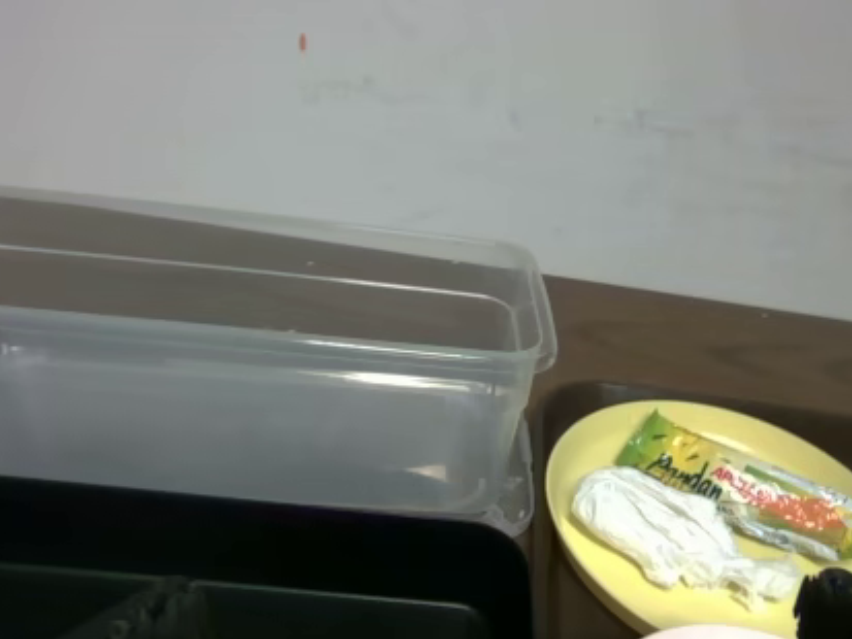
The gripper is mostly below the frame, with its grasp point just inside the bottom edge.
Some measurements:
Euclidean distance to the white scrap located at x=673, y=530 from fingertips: 23.1 cm
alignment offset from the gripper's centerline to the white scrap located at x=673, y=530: right by 8.0 cm; down by 12.9 cm
